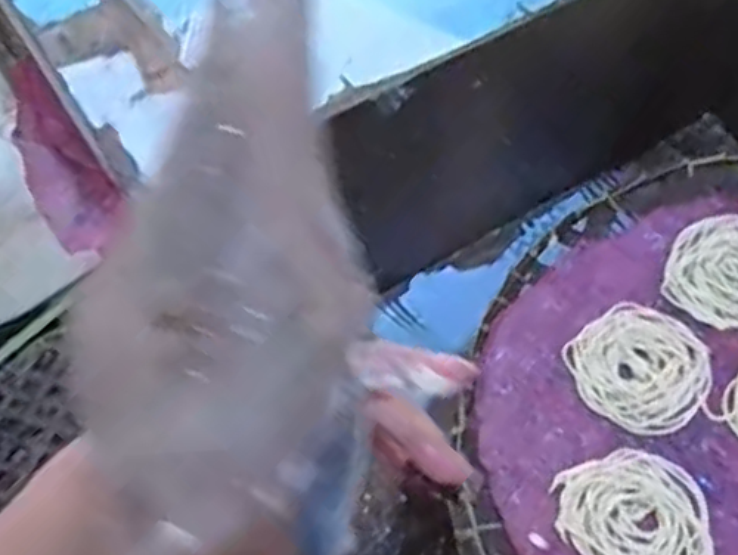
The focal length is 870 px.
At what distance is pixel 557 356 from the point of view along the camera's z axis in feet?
1.525

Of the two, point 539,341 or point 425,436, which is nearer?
point 425,436

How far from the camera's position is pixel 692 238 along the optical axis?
0.502 m

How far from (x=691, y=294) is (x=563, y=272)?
73mm

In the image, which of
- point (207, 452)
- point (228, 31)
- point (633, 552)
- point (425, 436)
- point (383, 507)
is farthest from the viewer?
point (383, 507)

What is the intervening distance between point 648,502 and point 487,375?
4.07 inches

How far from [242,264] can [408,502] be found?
0.469 m

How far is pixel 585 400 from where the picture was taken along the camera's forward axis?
0.451m

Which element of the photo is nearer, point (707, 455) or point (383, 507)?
point (707, 455)

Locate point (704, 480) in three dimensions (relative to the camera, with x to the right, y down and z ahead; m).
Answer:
(0.170, 0.103, 0.429)

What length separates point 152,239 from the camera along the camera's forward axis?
8.53 inches

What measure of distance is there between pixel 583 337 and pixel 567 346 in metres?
0.010

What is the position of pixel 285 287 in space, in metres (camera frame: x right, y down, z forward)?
(-0.019, 0.002, 0.202)

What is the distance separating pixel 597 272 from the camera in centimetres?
49.4

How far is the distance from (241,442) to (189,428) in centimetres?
1.2

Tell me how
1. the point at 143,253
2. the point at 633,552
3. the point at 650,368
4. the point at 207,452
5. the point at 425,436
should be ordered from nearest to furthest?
1. the point at 207,452
2. the point at 143,253
3. the point at 425,436
4. the point at 633,552
5. the point at 650,368

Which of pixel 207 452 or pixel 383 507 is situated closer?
pixel 207 452

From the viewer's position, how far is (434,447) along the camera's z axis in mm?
293

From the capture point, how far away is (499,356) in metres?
0.463

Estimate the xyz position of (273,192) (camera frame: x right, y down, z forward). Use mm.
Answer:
(-23, -20, 216)

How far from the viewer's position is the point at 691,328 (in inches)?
18.59

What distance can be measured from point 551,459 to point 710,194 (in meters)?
0.200

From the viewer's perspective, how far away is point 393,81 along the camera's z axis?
1.739 feet
